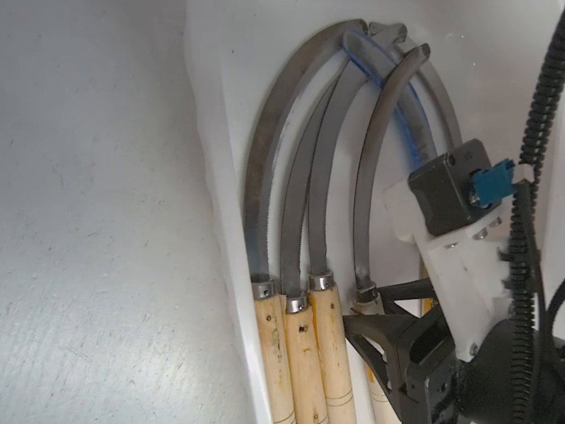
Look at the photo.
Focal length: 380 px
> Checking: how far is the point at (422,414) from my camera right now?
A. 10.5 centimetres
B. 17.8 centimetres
B.
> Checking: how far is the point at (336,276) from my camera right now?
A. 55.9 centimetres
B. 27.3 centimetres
B.
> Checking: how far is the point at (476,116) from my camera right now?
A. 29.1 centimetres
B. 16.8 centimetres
A.
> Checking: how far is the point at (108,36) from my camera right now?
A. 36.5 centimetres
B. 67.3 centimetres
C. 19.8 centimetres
C.
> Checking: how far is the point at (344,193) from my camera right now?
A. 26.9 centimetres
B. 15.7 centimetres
A.
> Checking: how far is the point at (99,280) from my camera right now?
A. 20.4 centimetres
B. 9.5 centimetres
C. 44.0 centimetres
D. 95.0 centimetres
A.
